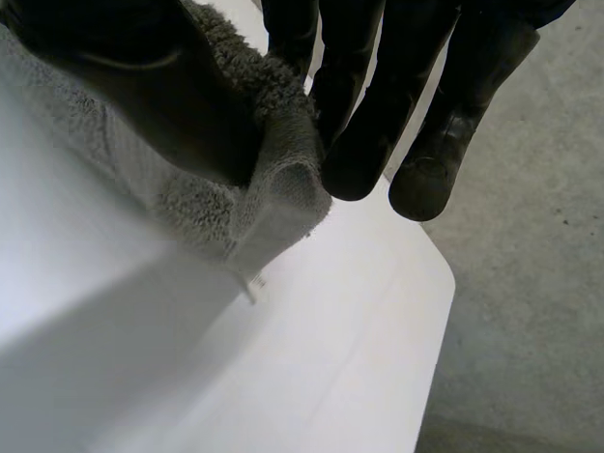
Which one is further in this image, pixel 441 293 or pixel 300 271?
pixel 441 293

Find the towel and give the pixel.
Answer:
[251,186]

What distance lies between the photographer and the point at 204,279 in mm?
329

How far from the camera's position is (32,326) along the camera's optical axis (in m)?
0.231

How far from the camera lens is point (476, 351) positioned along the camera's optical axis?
0.809 metres

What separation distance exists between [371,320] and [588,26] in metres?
0.517

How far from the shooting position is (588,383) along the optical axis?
73.0 cm

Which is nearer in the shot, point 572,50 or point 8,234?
point 8,234

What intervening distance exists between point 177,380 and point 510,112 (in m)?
0.628

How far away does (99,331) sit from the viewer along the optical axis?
25.6cm

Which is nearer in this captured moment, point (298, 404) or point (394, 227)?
point (298, 404)

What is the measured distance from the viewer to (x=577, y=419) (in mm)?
766

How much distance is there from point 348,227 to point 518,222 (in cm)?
34.6

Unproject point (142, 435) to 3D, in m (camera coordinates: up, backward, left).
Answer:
(-0.139, -0.251, 0.106)

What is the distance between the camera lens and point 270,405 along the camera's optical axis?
0.326 m

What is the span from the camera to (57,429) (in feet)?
0.725

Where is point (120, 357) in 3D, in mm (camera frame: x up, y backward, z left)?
(-90, -258, 124)

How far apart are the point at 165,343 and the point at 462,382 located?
30.65 inches
